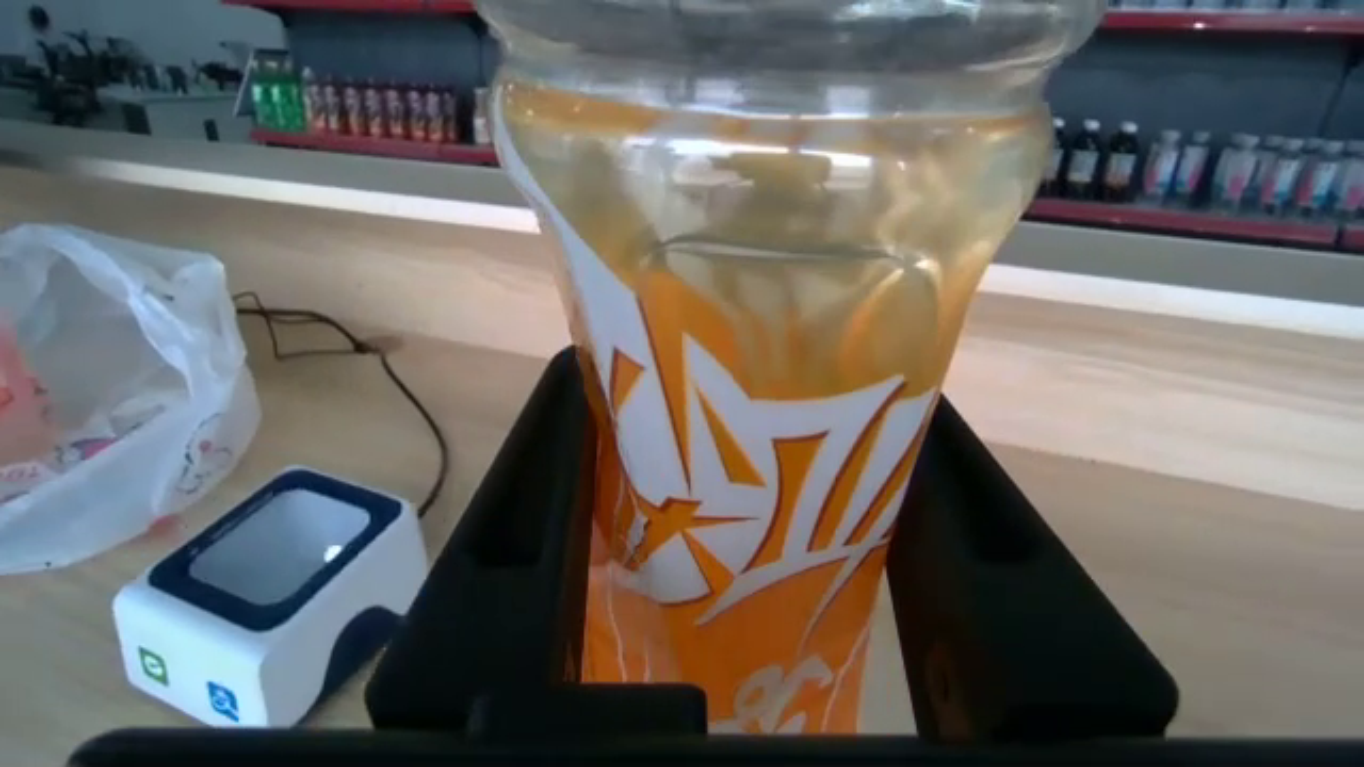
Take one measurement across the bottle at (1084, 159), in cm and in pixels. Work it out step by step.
Physical span ~ 18.9 cm
Endpoints: (1079, 199), (1089, 121)
Span in the image = sqrt((1089 - 1079)**2 + (199 - 121)**2) = 79 px
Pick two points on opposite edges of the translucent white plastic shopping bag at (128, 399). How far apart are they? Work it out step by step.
Physical span ~ 16.0 cm
Endpoints: (45, 399), (256, 399)
Span in the image = 256 - 45 = 211 px
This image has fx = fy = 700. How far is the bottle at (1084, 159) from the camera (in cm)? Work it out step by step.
Distance = focal length * physical span / span in the image = 700 * 18.9 / 79 = 167.5 cm
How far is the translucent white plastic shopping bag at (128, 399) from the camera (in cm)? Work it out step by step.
Distance = focal length * physical span / span in the image = 700 * 16.0 / 211 = 53.1 cm
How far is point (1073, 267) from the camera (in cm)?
44.3
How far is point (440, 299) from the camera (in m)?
0.71
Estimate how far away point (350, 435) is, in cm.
55.6
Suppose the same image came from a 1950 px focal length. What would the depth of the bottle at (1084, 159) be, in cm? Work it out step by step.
Distance = focal length * physical span / span in the image = 1950 * 18.9 / 79 = 466.5 cm
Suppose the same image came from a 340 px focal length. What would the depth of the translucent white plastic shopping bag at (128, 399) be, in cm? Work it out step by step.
Distance = focal length * physical span / span in the image = 340 * 16.0 / 211 = 25.8 cm
